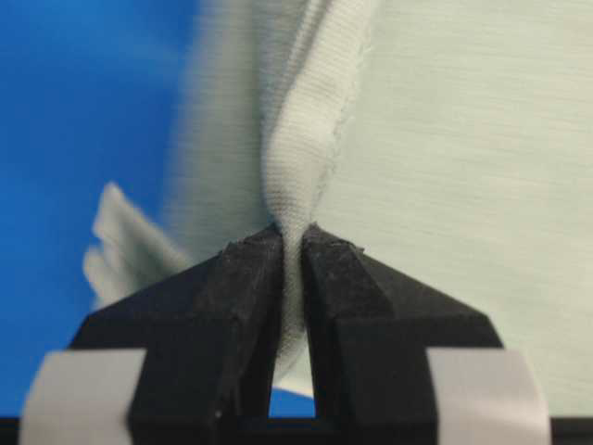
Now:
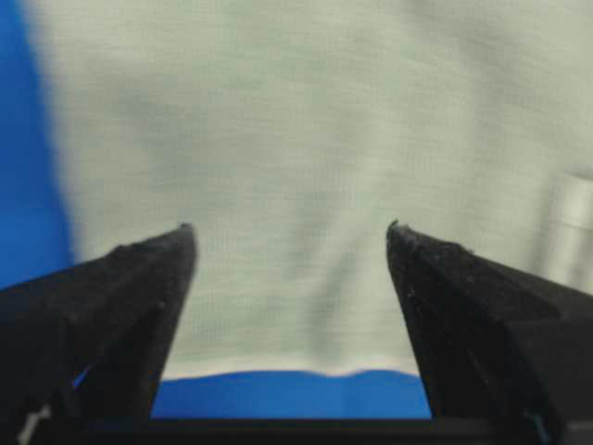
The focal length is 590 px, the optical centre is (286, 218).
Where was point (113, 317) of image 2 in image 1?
on the gripper
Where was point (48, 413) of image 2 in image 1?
on the gripper
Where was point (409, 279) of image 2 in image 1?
on the gripper
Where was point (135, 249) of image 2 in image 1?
on the gripper
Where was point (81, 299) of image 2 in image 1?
on the gripper
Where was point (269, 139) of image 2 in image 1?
out of view
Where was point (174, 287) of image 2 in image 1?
on the gripper
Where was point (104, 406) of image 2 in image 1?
on the gripper
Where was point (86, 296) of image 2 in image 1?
on the gripper
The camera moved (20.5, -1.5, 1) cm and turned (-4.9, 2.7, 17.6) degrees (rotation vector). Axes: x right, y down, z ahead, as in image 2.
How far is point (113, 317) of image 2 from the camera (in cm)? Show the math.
Match in image 1: it moves with the camera, so can't triangulate
Estimated depth ≈ 10.9 cm
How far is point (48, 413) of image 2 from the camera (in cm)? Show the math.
Match in image 1: it moves with the camera, so can't triangulate
Estimated depth ≈ 8.8 cm
